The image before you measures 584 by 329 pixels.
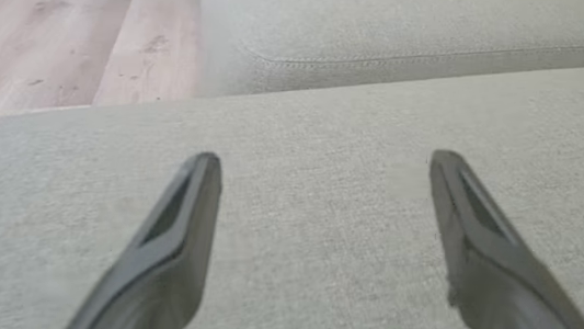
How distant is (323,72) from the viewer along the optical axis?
0.53m

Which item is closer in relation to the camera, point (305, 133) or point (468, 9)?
point (305, 133)

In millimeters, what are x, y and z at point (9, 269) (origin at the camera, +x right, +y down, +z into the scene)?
(-110, 41, 217)

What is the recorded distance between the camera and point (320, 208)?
0.797ft

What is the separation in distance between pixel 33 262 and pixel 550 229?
0.701ft

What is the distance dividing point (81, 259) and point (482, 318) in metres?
0.18

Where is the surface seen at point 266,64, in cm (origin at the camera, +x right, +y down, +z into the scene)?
(-2.5, -10.3, 54.3)

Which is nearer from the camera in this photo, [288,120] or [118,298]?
[118,298]

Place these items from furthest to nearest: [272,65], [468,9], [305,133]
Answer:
[468,9] > [272,65] > [305,133]

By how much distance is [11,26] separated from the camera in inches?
63.29

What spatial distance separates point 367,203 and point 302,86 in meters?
0.30

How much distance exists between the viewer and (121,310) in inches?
2.78

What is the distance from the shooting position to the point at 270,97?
0.37 metres

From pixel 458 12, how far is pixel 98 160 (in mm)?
459

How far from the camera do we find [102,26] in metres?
1.61

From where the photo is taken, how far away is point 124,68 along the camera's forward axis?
134.3cm

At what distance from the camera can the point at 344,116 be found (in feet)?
1.08

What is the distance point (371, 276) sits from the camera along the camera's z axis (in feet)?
0.68

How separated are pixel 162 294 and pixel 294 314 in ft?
0.41

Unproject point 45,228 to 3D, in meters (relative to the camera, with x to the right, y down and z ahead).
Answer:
(-0.105, 0.027, 0.237)

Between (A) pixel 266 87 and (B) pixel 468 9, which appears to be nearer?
(A) pixel 266 87

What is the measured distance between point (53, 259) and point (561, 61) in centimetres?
55.0

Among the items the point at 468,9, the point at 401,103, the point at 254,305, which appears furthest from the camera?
the point at 468,9
